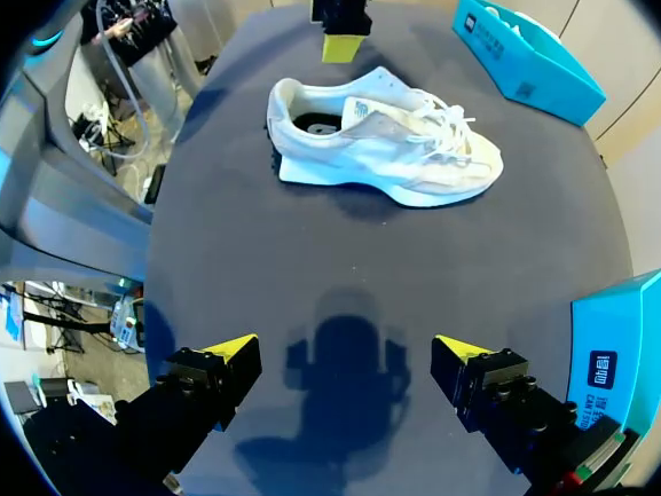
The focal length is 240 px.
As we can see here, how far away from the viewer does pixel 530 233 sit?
0.25 meters

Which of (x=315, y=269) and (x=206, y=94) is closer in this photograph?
(x=315, y=269)

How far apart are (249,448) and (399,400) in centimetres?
20.3

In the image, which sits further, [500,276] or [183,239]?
[183,239]

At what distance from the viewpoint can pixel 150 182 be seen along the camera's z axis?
0.82 m

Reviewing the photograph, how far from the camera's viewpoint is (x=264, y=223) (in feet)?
0.94

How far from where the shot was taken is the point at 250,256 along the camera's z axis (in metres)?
0.28

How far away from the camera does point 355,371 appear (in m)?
0.24

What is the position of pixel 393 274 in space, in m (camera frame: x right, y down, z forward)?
(0.069, 0.029, 0.259)

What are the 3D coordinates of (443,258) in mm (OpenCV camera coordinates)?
(131, 12, 258)

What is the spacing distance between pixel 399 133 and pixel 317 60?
335 millimetres

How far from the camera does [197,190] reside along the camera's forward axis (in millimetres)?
312

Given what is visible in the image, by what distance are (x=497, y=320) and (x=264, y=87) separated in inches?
20.48

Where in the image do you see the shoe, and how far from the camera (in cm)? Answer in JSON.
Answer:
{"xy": [399, 159], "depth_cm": 22.7}

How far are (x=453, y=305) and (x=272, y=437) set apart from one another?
0.27 metres

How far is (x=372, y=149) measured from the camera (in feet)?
0.72

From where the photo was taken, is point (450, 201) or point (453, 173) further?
point (450, 201)

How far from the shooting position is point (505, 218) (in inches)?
10.37
